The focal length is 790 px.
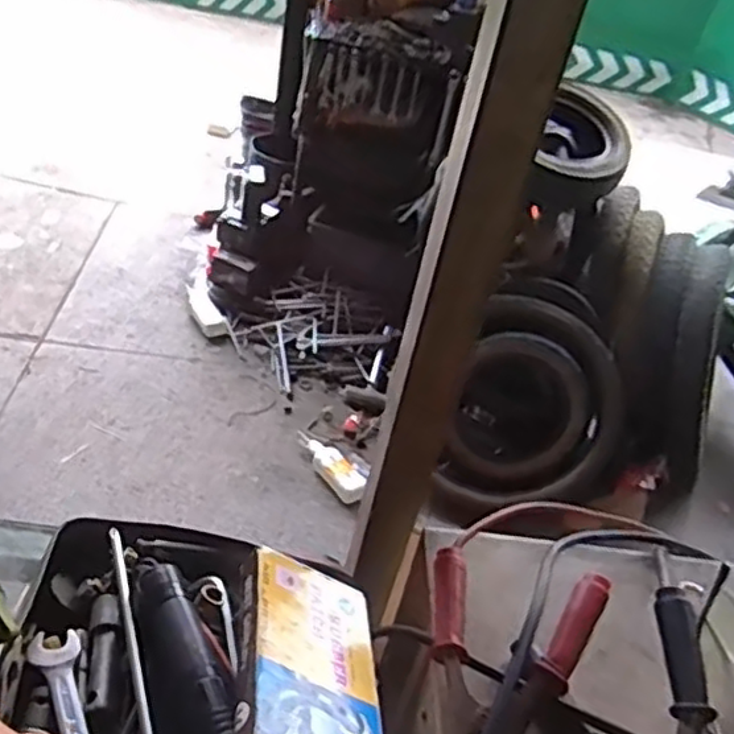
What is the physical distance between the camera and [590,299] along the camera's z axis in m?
2.489

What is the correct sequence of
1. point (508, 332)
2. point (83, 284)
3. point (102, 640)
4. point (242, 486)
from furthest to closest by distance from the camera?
point (83, 284), point (508, 332), point (242, 486), point (102, 640)

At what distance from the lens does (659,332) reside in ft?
7.505

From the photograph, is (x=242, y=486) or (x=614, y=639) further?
(x=242, y=486)

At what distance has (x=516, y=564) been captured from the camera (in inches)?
19.57

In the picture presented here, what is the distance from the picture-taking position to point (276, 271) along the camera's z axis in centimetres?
275.6

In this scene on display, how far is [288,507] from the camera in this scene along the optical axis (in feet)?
6.400

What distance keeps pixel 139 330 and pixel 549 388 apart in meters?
1.261

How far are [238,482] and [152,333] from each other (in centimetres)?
72.0

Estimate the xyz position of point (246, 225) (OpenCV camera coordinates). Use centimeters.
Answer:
(-43.4, -48.8, 278.0)

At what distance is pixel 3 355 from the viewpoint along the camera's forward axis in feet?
7.433

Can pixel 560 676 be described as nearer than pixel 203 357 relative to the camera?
Yes

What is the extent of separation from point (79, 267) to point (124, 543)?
2.482 metres

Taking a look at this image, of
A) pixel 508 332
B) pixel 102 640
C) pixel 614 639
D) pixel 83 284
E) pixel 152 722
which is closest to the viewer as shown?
pixel 152 722

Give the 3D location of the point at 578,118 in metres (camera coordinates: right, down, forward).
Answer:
(0.550, -0.662, 2.371)

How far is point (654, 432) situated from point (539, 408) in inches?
15.23

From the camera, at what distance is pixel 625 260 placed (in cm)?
236.1

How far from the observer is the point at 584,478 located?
223.9cm

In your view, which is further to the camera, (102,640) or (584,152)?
(584,152)

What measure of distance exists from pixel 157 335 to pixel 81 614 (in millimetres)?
2146

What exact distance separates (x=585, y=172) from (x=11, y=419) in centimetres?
175.1

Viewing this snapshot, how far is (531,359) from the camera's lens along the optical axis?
2.251m

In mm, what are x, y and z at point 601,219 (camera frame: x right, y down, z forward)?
(647, -408, 2481)
